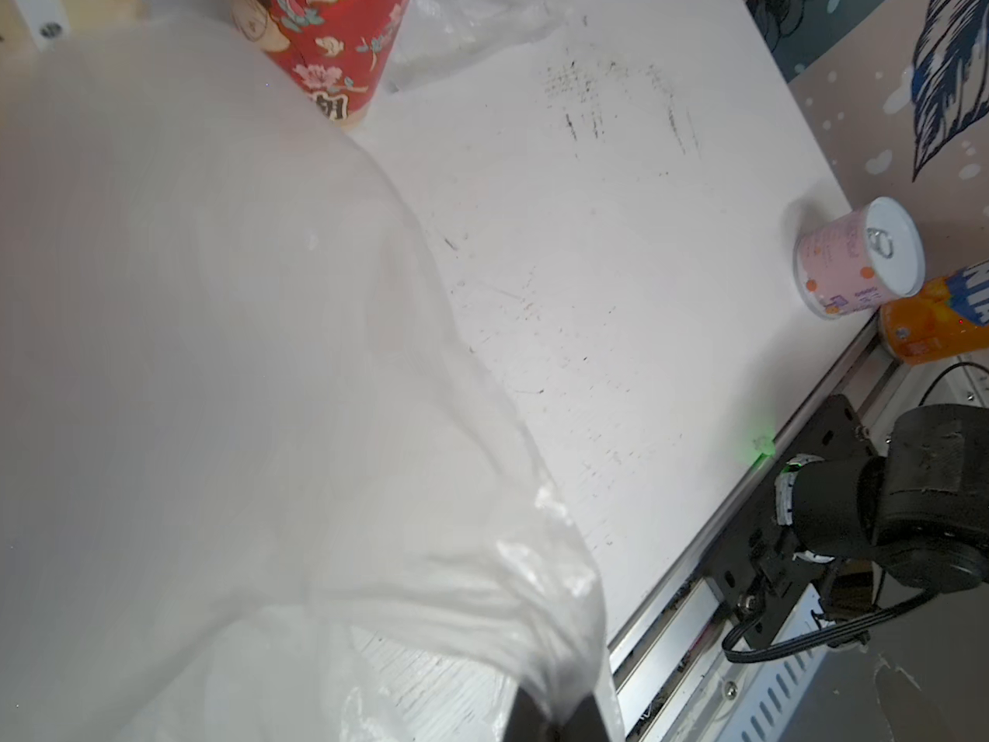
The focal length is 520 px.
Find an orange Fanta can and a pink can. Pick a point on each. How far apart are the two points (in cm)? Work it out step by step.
Orange Fanta can: at (969, 307), depth ≈ 41.4 cm
Pink can: at (857, 260), depth ≈ 39.6 cm
Gap across the image ≈ 10.4 cm
Depth gap = 41.4 − 39.6 = 1.8 cm
Total distance = √(gap across the image² + depth gap²) = √(10.4² + 1.8²) = 10.6 cm
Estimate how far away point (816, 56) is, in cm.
50.7
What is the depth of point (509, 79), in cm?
33.9
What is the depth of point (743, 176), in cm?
43.2
